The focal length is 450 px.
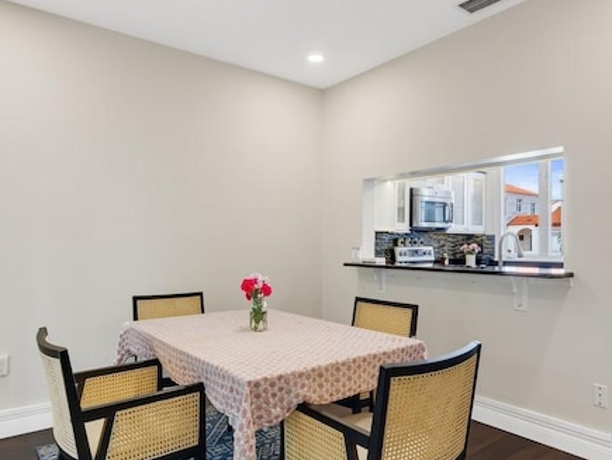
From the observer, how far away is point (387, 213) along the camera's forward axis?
4.29m

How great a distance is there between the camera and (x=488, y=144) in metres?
3.12

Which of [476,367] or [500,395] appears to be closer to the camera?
[476,367]

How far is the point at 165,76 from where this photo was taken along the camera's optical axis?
359cm

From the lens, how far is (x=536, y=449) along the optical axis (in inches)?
106

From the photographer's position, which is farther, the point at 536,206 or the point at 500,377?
the point at 536,206

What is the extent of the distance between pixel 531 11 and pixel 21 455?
13.6 feet

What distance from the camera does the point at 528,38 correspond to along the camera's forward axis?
9.60 ft

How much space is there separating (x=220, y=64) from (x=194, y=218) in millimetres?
1358

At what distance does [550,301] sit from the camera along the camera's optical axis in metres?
2.78

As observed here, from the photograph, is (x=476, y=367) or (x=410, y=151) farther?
(x=410, y=151)

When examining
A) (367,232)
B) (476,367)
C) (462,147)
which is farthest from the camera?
(367,232)

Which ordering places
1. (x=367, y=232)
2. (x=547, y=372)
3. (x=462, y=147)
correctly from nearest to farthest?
(x=547, y=372) < (x=462, y=147) < (x=367, y=232)

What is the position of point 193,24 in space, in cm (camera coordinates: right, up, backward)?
(-80, 147, -325)

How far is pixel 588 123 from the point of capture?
262 centimetres

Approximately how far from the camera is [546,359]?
110 inches

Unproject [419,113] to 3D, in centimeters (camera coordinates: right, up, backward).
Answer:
(91, 93, -361)

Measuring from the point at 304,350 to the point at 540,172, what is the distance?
3275 millimetres

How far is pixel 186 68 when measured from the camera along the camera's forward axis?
146 inches

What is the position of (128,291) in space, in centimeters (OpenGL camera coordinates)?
(-132, -46, -336)

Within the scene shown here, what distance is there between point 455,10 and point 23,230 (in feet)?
10.5

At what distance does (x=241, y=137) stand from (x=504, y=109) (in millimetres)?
2138

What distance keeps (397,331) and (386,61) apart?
2357 mm
